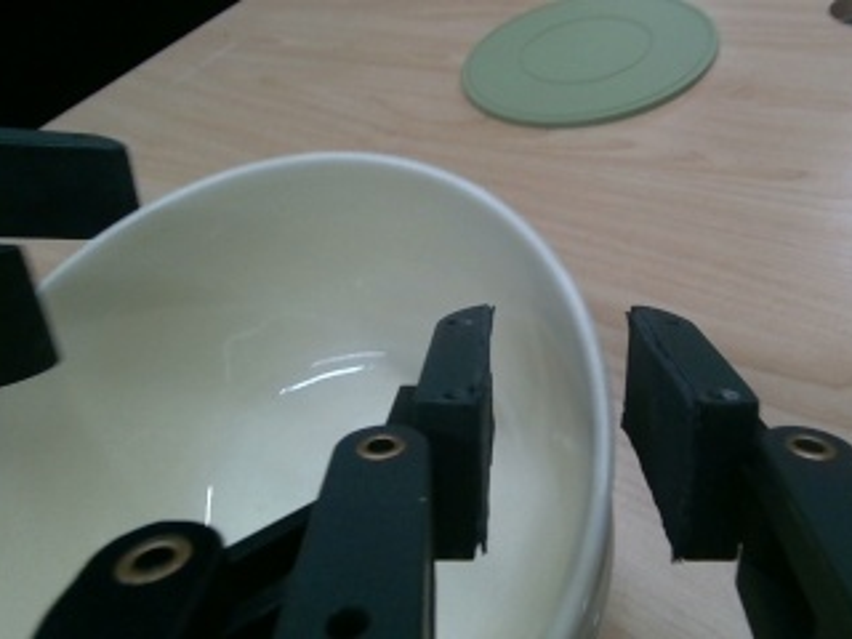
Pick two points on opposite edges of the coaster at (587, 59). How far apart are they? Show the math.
Actual size ≈ 15.4 cm
Opposite edges: (467, 63), (709, 63)
Apparent size = 709 - 467 = 242 px
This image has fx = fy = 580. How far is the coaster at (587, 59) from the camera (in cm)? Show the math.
Depth = focal length · actual size / apparent size = 580 · 15.4 / 242 = 36.9 cm
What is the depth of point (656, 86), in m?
0.32
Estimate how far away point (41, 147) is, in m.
0.13
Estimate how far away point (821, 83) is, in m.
0.30
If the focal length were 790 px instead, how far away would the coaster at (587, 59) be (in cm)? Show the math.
Depth = focal length · actual size / apparent size = 790 · 15.4 / 242 = 50.3 cm
